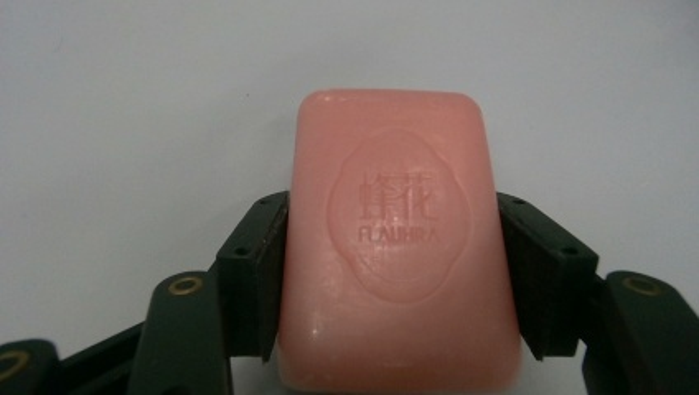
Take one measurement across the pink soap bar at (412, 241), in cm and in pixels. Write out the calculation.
Actual size ~ 4.6 cm
Edges: (287, 241), (501, 241)
Size in pixels = 501 - 287 = 214 px
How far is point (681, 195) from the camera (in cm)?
11.8
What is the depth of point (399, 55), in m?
0.141
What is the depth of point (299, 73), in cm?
13.7
